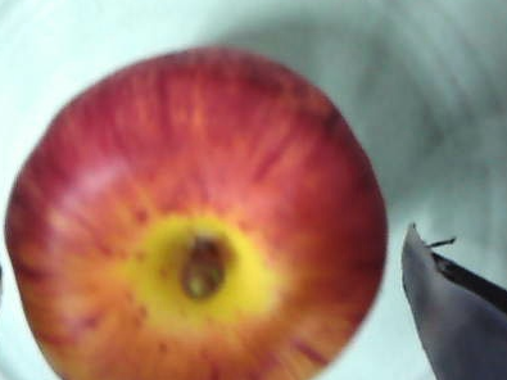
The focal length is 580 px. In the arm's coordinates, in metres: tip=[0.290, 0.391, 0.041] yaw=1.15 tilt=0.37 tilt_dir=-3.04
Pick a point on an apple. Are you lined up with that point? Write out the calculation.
Apple: pixel (194, 262)
Where the gripper would land: (207, 256)
Offset right in the image ≈ 0.005 m, after correcting for the viewing angle (in raw pixels, the point is left of the landing spot)
Offset up in the image ≈ 0.009 m
Image right, in the arm's axes = (cos(yaw), sin(yaw)) = (cos(1.15), sin(1.15)) = (0.408, 0.913)
Image up, in the arm's axes = (-sin(yaw), cos(yaw)) = (-0.913, 0.408)
Move = offset right · image right + offset up · image up = 0.005 · (0.408, 0.913) + 0.009 · (-0.913, 0.408) = (-0.006, 0.008) m
New position = tip + move = (0.290, 0.391) + (-0.006, 0.008) = (0.284, 0.399) m
Length of the move = √((-0.006)² + 0.008²) = 0.010 m
Lined up (within 0.02 m)? 0.010 < 0.02, so yes
